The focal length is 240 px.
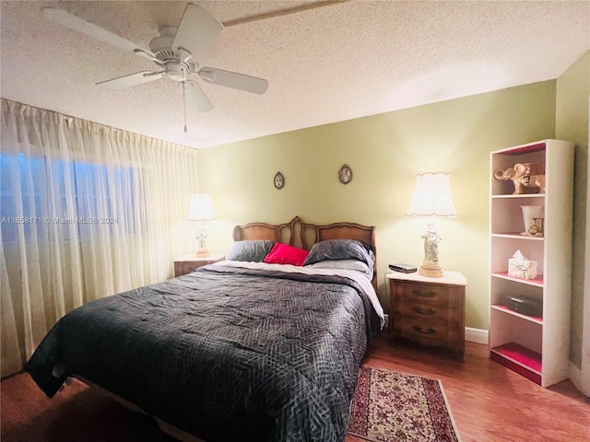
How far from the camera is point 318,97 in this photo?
2.28m

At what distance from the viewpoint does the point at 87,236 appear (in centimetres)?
263

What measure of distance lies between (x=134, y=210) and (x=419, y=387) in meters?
3.50

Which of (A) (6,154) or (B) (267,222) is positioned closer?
(A) (6,154)

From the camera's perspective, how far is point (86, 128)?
105 inches

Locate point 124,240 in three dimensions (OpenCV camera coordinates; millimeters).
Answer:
(-2070, 241, 2979)

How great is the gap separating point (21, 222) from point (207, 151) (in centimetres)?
229

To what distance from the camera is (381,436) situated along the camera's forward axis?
1.40 metres

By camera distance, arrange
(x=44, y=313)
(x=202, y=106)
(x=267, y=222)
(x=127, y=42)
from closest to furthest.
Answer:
1. (x=127, y=42)
2. (x=202, y=106)
3. (x=44, y=313)
4. (x=267, y=222)

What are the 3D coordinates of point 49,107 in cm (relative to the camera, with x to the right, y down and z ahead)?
(-232, -107, 231)

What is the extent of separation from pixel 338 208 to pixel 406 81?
145cm

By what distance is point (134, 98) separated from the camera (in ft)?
7.17

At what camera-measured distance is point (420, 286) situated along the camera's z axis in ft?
7.13

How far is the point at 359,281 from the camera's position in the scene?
2.12 meters

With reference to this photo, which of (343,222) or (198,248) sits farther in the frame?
(198,248)

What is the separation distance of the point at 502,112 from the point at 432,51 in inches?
44.0

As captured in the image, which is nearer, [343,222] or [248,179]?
[343,222]

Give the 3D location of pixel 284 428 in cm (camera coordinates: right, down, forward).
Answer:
(-4, 74, 88)

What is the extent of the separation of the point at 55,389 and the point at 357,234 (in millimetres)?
2801

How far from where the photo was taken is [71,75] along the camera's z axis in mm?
1821

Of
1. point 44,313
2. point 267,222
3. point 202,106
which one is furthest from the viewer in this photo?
point 267,222

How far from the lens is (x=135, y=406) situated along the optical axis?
1333mm

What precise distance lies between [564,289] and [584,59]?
1645 millimetres
